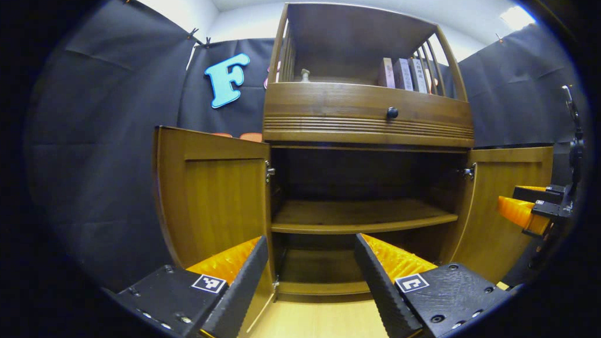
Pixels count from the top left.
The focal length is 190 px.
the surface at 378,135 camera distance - 13.4 inches
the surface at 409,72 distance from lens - 20.6 inches
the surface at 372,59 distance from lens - 25.6 inches
